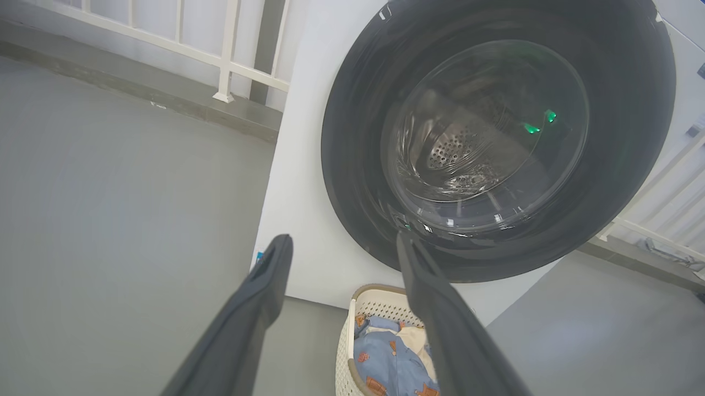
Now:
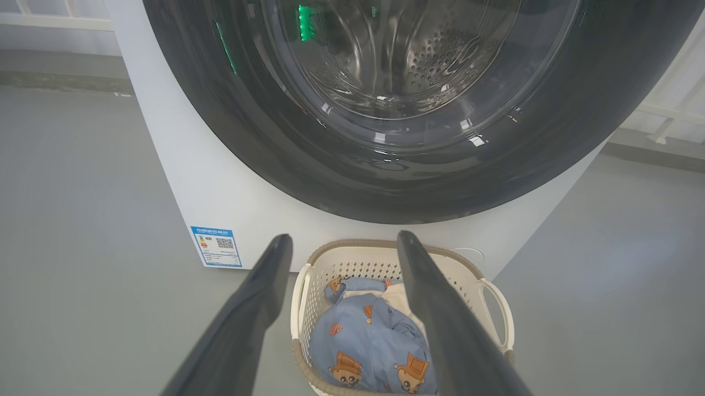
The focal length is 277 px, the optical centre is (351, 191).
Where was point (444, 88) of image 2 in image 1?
[479, 188]
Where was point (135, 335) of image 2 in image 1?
[181, 341]
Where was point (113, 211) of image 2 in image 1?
[155, 218]
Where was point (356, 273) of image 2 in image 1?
[377, 312]
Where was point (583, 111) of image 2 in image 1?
[568, 226]
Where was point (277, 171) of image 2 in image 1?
[359, 224]
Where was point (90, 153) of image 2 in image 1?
[129, 157]
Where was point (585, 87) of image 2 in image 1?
[572, 212]
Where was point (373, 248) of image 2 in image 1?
[396, 293]
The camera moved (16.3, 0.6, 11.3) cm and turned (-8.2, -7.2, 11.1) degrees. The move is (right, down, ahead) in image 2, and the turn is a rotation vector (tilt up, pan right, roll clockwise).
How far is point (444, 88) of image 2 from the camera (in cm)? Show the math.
Same point in image 1: (479, 188)
Lens distortion: small
Corrected for the turn = (479, 188) rotated by (8.2, 7.2, -11.1) degrees = (520, 116)
Parallax in x = 520 - 444 = 76 px
Pixels from centre = 520 - 351 = 169 px
Depth = (focal length * move right - pixels from centre * move ahead) / parallax = (277 * 16.3 - 169 * 11.3) / 76 = (4515.1 - 1909.7) / 76 = 2605.4 / 76 = 34.3 cm
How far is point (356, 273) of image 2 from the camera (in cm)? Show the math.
Same point in image 1: (377, 312)
Lens distortion: small
Corrected for the turn = (377, 312) rotated by (8.2, 7.2, -11.1) degrees = (429, 260)
Parallax in x = 429 - 356 = 73 px
Pixels from centre = 429 - 351 = 78 px
Depth = (focal length * move right - pixels from centre * move ahead) / parallax = (277 * 16.3 - 78 * 11.3) / 73 = (4515.1 - 881.4) / 73 = 3633.7 / 73 = 49.8 cm
